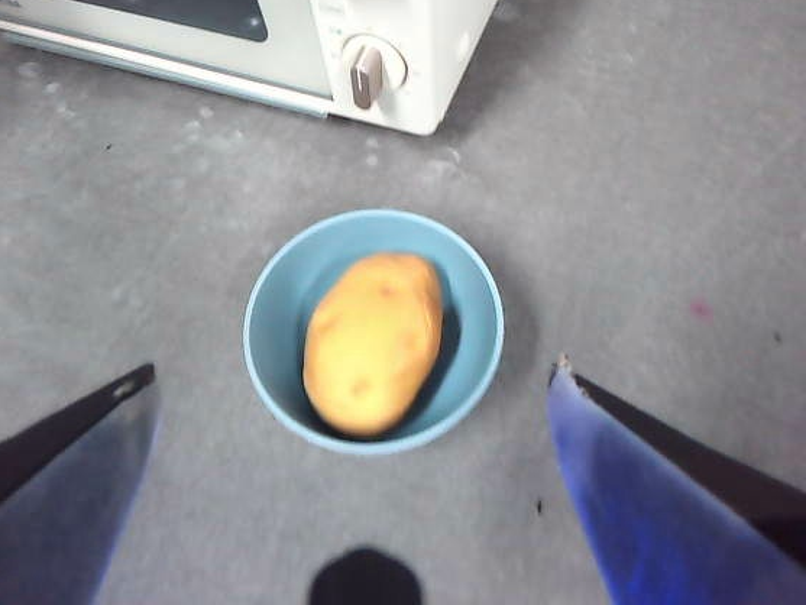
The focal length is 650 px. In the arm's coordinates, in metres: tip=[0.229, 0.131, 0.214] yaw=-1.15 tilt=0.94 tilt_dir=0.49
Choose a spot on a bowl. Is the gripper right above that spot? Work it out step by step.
Bowl: at (278, 327)
Spot straight below the gripper: (392, 544)
Offset right in the image ~ -0.054 m
Offset up in the image ~ 0.095 m
Image right, in the arm's axes = (cos(yaw), sin(yaw)) = (cos(-1.15), sin(-1.15)) = (0.408, -0.913)
Image up, in the arm's axes = (-sin(yaw), cos(yaw)) = (0.913, 0.408)
Move = offset right * image right + offset up * image up = -0.054 * (0.408, -0.913) + 0.095 * (0.913, 0.408) = (0.065, 0.088) m
New position = tip + move = (0.229, 0.131) + (0.065, 0.088) = (0.294, 0.219) m
Length of the move = sqrt(0.065**2 + 0.088**2) = 0.109 m
Lined up (within 0.02 m)? 0.109 >= 0.02, so no
